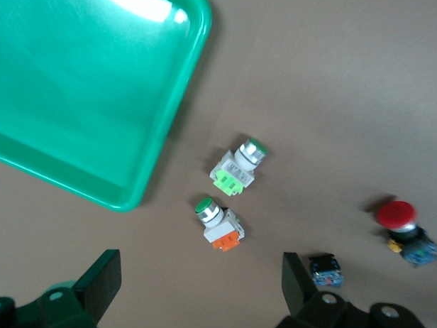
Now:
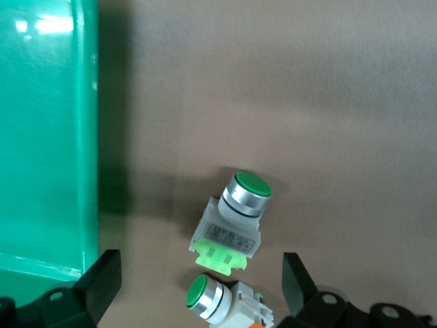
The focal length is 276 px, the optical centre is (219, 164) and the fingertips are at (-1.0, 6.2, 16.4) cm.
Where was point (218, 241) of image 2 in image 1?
[231, 173]
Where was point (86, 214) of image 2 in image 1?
[160, 136]
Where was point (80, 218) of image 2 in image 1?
[155, 137]
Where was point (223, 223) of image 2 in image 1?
[236, 163]
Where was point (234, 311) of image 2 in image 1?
[224, 221]
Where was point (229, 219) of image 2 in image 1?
[240, 162]
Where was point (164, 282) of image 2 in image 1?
[181, 199]
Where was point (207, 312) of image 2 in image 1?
[207, 219]
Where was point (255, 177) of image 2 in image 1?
[259, 143]
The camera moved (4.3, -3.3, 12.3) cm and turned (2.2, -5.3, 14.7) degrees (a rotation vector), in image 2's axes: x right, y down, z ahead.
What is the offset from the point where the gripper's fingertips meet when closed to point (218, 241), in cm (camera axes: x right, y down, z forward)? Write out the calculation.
Same point in image 1: (231, 173)
Lens distortion: small
Corrected for the turn = (231, 173) rotated by (-2.2, 5.3, -14.7) degrees = (260, 177)
Parallax in y = 177 - 241 = -64 px
Pixels from centre = 177 - 164 = 13 px
Depth = (focal length * move down - pixels from centre * move ahead) / parallax = (276 * (-3.3) - 13 * 12.3) / (-64) = (-910.8 - 159.9) / (-64) = -1070.7 / (-64) = 16.7 cm
Right of the camera = (x - centre x) * depth / focal length = (218 - 219) * 16.7 / 276 = -0.1 cm
Down from the camera = (y - centre y) * depth / focal length = (241 - 164) * 16.7 / 276 = 4.7 cm
Offset = (right, down, depth) - fingertips = (-0.1, 4.7, 16.7) - (-1.0, 6.2, 16.4) = (0.9, -1.5, 0.3) cm
Between the fingers? maybe
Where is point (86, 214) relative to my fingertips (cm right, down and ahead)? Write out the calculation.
Same point in image 1: (160, 136)
Lens distortion: small
Corrected for the turn = (160, 136) rotated by (-2.2, 5.3, -14.7) degrees = (182, 159)
Parallax in x = 182 - 86 = 96 px
Pixels from centre = 182 - 219 = -37 px
Depth = (focal length * move right - pixels from centre * move ahead) / parallax = (276 * 4.3 - (-37) * 12.3) / 96 = (1186.8 - (-455.1)) / 96 = 1641.9 / 96 = 17.1 cm
Right of the camera = (x - centre x) * depth / focal length = (86 - 219) * 17.1 / 276 = -8.2 cm
Down from the camera = (y - centre y) * depth / focal length = (214 - 164) * 17.1 / 276 = 3.1 cm
Offset = (right, down, depth) - fingertips = (-8.2, 3.1, 17.1) - (-1.0, 6.2, 16.4) = (-7.2, -3.1, 0.7) cm
Between the fingers? no
